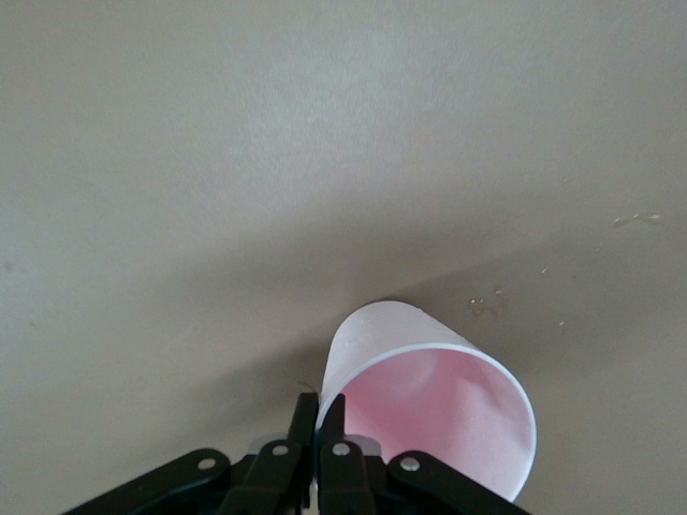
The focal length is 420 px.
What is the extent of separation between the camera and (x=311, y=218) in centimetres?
20.8

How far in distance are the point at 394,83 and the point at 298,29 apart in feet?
0.17

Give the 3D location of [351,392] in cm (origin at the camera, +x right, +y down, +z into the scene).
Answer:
(0.2, 6.9, 22.0)

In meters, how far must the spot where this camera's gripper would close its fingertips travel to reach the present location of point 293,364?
0.06

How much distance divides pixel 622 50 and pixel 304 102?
0.499ft

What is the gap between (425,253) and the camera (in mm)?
212

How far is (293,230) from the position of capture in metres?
0.21

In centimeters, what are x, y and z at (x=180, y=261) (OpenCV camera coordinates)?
(-8.5, 0.0, 21.2)

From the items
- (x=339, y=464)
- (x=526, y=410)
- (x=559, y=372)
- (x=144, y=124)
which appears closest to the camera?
(x=339, y=464)

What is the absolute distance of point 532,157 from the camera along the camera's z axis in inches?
8.01

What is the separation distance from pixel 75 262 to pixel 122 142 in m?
0.07

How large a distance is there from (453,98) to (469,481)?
6.49 inches

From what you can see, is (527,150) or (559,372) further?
(559,372)

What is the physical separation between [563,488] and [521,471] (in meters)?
0.13

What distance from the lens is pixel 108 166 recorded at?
0.20 metres

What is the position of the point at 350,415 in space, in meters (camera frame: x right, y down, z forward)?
(0.002, 0.076, 0.206)

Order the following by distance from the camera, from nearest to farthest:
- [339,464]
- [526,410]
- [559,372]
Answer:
[339,464] → [526,410] → [559,372]

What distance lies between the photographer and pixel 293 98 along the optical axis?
0.648ft

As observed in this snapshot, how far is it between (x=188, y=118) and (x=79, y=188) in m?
0.07

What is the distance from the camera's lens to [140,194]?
206mm

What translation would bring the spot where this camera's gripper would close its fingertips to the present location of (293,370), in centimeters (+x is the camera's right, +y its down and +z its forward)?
(-1.8, -0.4, 5.9)

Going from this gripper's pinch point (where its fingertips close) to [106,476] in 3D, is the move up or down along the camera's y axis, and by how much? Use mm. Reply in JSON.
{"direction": "down", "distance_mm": 60}

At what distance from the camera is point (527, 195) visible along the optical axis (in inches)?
8.15

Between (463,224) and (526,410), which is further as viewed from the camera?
(463,224)

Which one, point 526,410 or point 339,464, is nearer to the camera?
point 339,464

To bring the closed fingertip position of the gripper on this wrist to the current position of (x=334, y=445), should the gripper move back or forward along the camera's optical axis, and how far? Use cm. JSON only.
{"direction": "back", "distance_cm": 4.5}

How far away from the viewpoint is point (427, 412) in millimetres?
205
